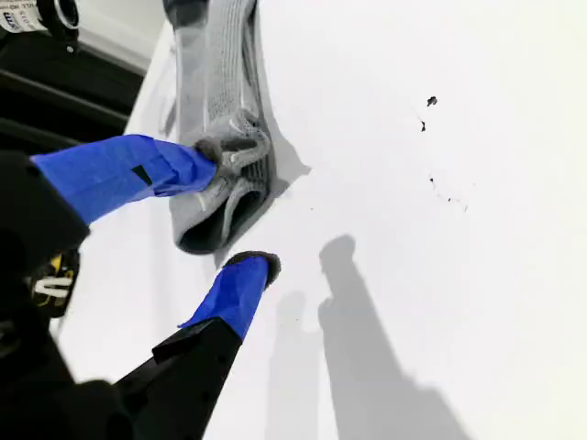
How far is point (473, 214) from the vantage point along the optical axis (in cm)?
10.7

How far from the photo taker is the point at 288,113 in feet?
0.645

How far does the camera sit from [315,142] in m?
0.172

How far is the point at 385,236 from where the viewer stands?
0.129 m

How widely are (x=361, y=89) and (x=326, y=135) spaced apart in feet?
0.074

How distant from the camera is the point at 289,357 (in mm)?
153

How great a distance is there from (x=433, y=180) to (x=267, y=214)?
0.088m

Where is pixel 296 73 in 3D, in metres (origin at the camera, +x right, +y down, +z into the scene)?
(0.000, -0.070, 0.199)

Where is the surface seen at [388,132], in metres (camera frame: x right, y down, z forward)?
(0.031, -0.029, 0.139)

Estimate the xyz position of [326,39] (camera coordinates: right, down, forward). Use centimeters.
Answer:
(1.3, -8.0, 18.5)

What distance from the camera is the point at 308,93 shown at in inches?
7.34

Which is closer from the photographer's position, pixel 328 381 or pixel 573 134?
pixel 573 134

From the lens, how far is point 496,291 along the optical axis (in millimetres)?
98

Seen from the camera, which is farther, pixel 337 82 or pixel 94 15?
pixel 94 15

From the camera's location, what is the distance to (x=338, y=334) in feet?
0.445

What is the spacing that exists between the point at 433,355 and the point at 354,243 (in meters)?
0.045

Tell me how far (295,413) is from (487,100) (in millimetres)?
116

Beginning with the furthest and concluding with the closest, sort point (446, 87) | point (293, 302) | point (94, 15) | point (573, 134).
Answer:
point (94, 15), point (293, 302), point (446, 87), point (573, 134)

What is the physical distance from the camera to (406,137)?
13.1 cm

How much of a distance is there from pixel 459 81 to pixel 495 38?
0.014 metres

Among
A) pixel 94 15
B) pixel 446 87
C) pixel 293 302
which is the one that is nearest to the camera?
pixel 446 87

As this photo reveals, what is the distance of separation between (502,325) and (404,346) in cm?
2.8
